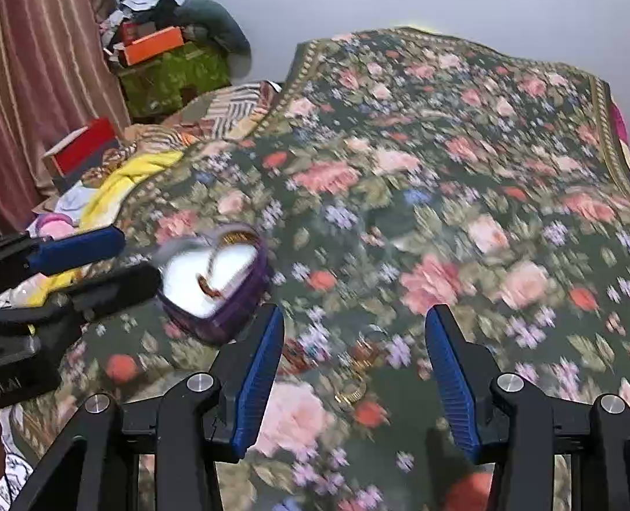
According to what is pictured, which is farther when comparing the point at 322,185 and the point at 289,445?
the point at 322,185

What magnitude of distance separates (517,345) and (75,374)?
1.081ft

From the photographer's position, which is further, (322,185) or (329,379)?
(322,185)

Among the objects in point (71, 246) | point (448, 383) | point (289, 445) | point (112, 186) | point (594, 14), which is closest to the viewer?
point (448, 383)

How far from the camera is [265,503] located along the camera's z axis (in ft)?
0.528

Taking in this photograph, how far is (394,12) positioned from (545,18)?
2.138 feet

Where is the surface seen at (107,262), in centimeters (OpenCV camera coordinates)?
(-23.4, 1.2, 35.6)

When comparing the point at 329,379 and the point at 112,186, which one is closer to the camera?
the point at 329,379

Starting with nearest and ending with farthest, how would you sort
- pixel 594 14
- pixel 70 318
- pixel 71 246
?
pixel 70 318
pixel 71 246
pixel 594 14

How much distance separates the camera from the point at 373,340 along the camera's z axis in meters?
0.245

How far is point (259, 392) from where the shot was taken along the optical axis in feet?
0.281

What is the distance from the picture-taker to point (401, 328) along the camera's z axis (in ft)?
0.808

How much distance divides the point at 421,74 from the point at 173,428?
0.803 meters

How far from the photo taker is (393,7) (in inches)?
48.43

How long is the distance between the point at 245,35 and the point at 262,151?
1.561 metres

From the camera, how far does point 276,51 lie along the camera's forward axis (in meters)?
1.599

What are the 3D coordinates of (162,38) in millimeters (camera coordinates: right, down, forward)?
(-710, -943, 1287)

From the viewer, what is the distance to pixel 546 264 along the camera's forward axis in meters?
0.210

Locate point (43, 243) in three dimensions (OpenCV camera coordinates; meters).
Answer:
(-0.143, -0.003, 0.149)

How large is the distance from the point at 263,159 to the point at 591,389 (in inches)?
15.10

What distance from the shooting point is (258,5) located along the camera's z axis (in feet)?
4.726

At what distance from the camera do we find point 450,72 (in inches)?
26.37

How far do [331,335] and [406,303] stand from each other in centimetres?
6.0
